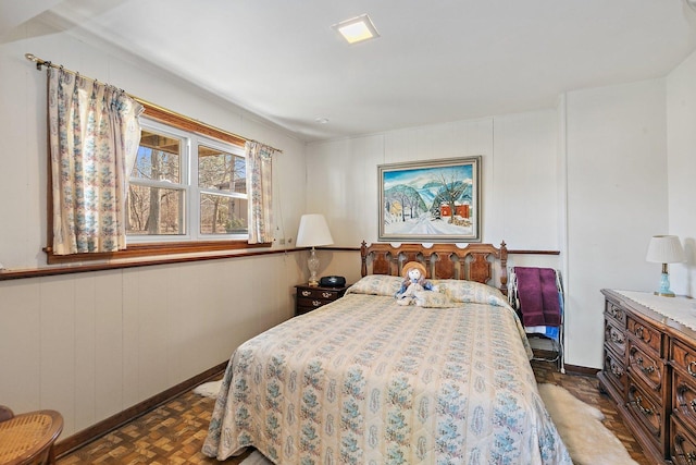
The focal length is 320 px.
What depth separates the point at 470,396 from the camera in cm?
135

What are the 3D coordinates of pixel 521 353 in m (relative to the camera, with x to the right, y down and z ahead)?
(0.98, 0.68, 1.79)

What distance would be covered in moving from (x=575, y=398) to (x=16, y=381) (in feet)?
11.8

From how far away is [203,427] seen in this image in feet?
6.89

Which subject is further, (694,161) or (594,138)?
(594,138)

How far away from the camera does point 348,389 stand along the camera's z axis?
5.00 ft

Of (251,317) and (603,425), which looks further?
(251,317)

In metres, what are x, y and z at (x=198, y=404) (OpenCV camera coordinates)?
(-1.13, 1.30, 2.39)

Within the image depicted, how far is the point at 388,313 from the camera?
2.59 metres

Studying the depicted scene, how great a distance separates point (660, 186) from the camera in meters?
2.56

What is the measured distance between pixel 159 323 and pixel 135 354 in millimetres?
241

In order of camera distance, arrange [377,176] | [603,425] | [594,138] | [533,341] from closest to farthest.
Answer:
[603,425] → [594,138] → [533,341] → [377,176]

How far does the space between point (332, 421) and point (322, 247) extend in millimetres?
2822

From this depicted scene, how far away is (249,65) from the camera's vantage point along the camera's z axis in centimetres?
233

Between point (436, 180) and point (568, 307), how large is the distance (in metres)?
1.76

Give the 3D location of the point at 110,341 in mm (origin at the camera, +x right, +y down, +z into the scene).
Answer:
(-1556, 712, 2074)

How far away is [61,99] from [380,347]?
229cm

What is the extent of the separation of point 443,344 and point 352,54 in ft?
6.48

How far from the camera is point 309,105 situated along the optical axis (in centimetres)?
308

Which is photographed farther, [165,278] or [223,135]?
[223,135]

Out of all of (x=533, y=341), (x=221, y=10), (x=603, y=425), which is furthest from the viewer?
(x=533, y=341)

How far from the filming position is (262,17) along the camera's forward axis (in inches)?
70.6

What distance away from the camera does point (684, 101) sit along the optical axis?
7.56 ft
